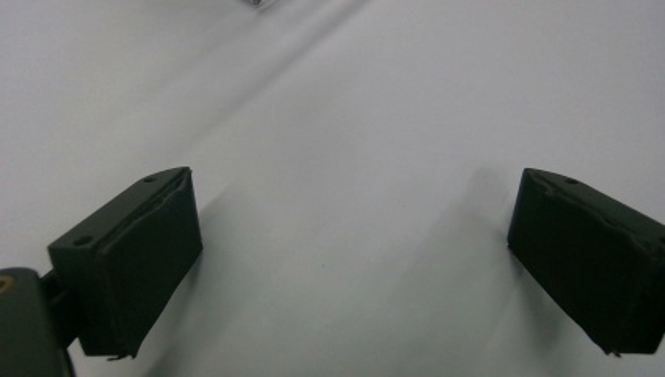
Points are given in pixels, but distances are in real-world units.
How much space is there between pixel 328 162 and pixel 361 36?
57mm

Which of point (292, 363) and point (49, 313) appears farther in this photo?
point (292, 363)

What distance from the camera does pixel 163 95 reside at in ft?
0.393

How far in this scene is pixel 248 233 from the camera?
0.100m

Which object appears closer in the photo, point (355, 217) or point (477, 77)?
point (355, 217)

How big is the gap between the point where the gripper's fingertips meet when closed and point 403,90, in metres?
0.042

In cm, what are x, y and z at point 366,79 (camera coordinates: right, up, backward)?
(1.2, 4.0, -12.4)

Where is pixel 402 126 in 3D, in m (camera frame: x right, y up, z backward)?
(0.024, 0.021, -0.116)

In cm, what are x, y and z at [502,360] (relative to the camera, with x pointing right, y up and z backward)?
(4.4, -4.4, -8.8)

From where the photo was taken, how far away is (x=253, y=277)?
9.5 centimetres

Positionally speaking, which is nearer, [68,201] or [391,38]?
[68,201]

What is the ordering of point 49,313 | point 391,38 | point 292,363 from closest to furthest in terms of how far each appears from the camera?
point 49,313 < point 292,363 < point 391,38

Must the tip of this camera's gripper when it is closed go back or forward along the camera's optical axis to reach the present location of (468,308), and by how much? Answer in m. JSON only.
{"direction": "back", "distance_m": 0.019}

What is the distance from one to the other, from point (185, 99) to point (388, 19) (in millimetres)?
84

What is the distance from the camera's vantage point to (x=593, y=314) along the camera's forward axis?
2.51 inches

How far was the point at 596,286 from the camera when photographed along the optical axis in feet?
0.207

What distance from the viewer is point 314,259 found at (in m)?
0.097

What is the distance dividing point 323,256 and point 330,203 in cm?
1.6

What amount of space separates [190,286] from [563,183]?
0.097 m

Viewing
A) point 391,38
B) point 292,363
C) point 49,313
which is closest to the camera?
point 49,313

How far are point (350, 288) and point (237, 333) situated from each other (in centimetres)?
3.2

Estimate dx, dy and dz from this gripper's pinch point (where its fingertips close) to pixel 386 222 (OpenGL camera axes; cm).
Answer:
(0.6, -0.8, 0.9)

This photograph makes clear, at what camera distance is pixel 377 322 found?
91 mm

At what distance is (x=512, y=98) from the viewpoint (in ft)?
0.397

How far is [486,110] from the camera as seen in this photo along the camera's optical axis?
11.9cm

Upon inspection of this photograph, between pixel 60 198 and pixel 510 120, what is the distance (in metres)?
0.148

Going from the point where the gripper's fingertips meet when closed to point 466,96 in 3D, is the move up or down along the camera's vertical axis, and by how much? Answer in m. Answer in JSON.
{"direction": "up", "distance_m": 0.035}
